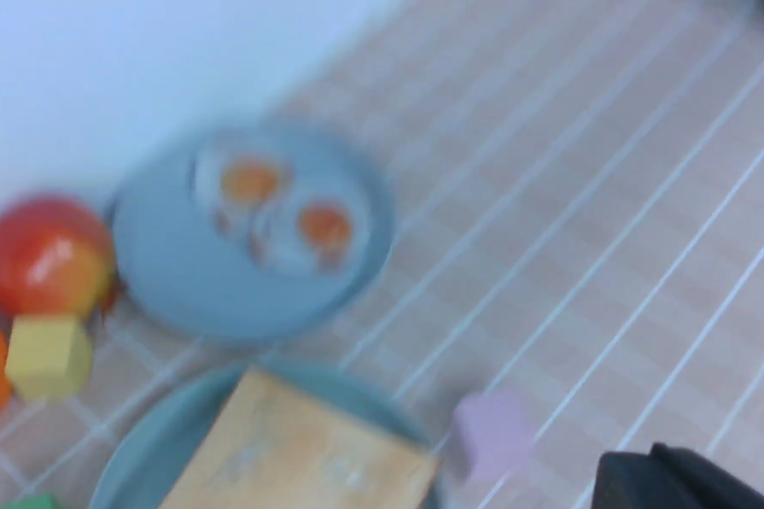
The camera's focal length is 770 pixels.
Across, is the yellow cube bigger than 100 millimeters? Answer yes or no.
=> no
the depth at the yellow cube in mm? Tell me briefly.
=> The z-distance from the camera to the yellow cube is 436 millimeters.
